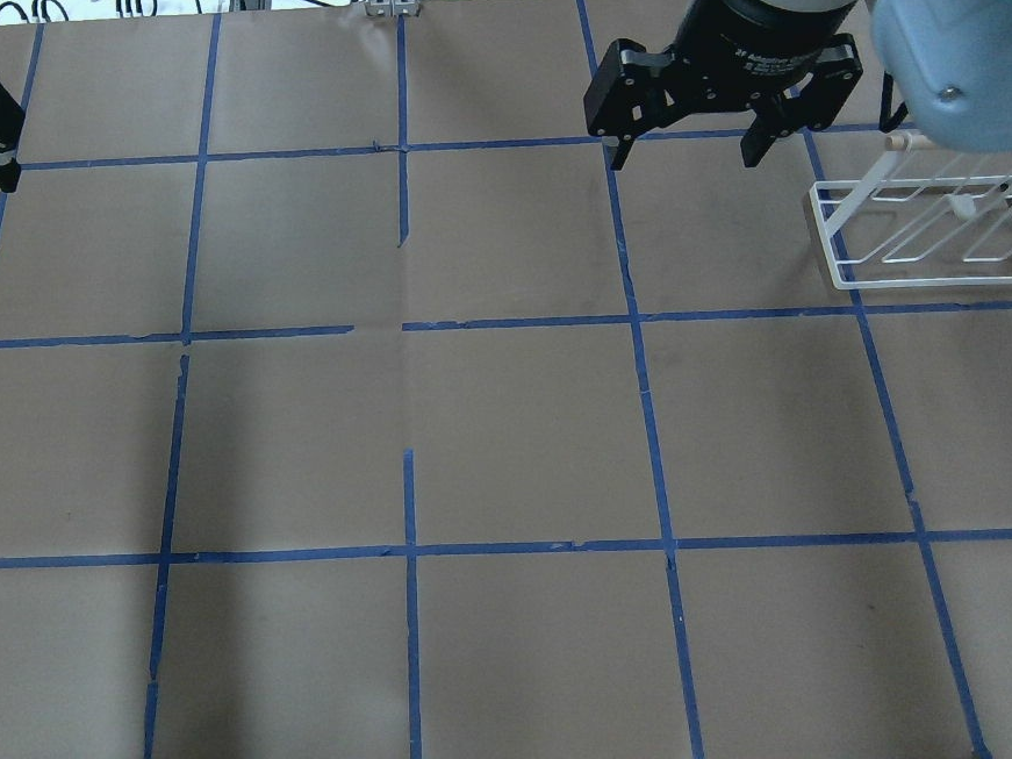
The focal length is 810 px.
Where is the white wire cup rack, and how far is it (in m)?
(935, 227), 0.880 m
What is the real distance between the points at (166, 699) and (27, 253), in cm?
52.4
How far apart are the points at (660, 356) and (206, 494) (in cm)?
49.3
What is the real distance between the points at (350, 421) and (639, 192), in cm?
42.9
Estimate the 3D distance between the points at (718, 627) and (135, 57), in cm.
95.3
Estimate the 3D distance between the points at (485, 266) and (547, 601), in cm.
36.1
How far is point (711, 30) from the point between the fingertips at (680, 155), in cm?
15.0
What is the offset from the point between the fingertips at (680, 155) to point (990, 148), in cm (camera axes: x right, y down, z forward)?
0.7, 6.1, -27.8
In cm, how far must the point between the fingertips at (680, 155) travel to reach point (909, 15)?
29.9
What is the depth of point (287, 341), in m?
0.884
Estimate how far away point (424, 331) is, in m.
0.876
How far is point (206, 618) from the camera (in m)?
0.770
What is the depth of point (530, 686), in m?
0.729
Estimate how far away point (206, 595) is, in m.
0.774
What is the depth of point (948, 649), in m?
0.724
